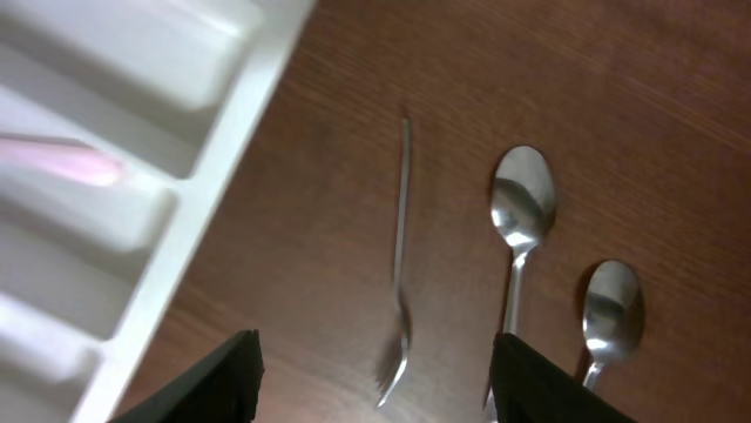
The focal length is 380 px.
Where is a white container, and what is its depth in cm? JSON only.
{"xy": [139, 78], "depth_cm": 24.2}
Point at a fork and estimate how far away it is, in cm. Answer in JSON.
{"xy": [392, 368], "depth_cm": 26.7}
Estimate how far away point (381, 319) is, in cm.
26.3
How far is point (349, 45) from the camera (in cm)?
24.5
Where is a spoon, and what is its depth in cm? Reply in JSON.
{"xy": [614, 301], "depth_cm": 25.9}
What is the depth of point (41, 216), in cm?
24.9
